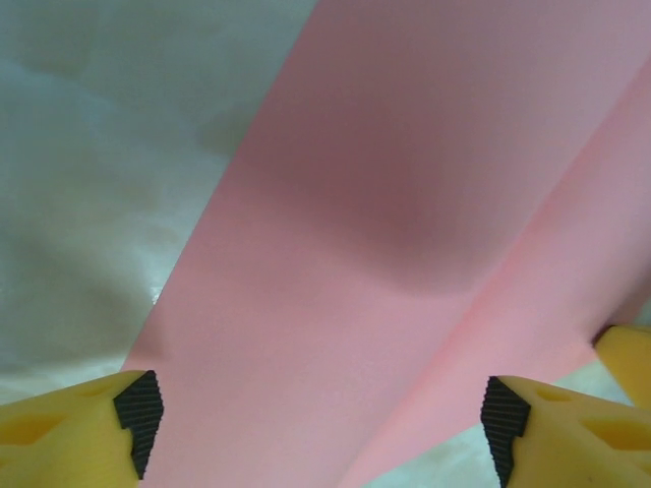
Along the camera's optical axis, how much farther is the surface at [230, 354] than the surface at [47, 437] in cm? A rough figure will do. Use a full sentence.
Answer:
The difference in camera distance, the surface at [230, 354] minus the surface at [47, 437], is 5 cm.
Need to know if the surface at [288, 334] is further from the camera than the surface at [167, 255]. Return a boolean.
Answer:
true
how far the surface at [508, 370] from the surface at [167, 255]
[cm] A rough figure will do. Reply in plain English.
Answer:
Straight-line distance, the surface at [508, 370] to the surface at [167, 255]: 14 cm.
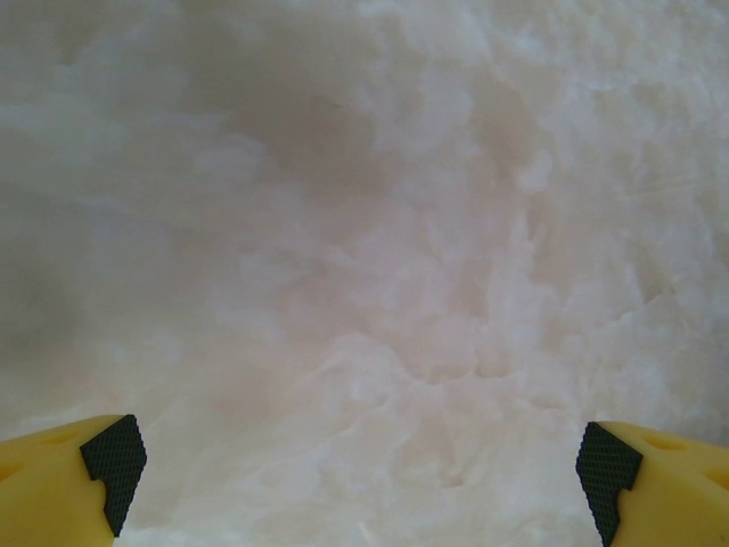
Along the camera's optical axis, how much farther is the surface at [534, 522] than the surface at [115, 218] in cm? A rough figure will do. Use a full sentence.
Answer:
The difference in camera distance, the surface at [534, 522] minus the surface at [115, 218], is 8 cm.
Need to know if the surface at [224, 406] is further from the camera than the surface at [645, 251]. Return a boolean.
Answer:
false
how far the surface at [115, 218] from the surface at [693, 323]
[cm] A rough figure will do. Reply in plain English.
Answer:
Straight-line distance, the surface at [115, 218] to the surface at [693, 323]: 31 cm.
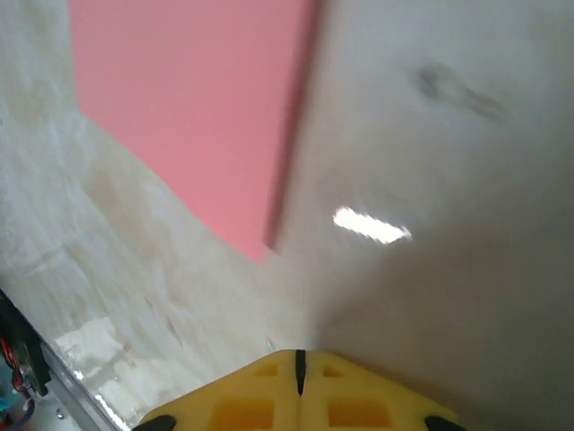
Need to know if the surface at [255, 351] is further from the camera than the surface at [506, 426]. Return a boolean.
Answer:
true
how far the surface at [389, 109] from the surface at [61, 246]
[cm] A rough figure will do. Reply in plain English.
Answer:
Straight-line distance, the surface at [389, 109] to the surface at [61, 246]: 20 cm.
